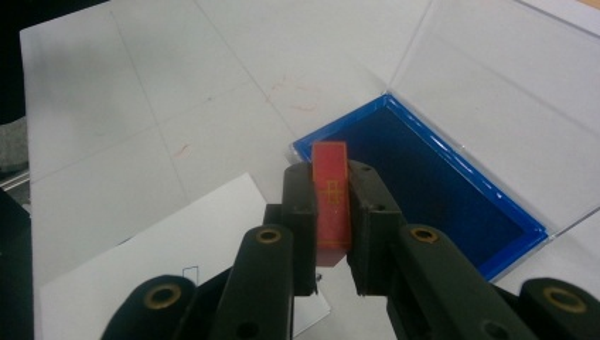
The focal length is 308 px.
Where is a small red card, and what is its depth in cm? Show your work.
Position in the image: (330, 192)
Edges: (329, 142), (333, 265)
Span in the image = sqrt((333 - 329)**2 + (265 - 142)**2) = 123 px
Physical span ~ 4.1 cm
Depth = focal length * physical span / span in the image = 308 * 4.1 / 123 = 10.3 cm
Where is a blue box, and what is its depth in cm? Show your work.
Position in the image: (432, 192)
Edges: (336, 120), (533, 247)
Span in the image = sqrt((533 - 336)**2 + (247 - 120)**2) = 234 px
Physical span ~ 13.5 cm
Depth = focal length * physical span / span in the image = 308 * 13.5 / 234 = 17.8 cm
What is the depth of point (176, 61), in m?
0.30
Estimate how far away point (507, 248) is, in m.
0.16
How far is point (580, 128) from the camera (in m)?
0.21
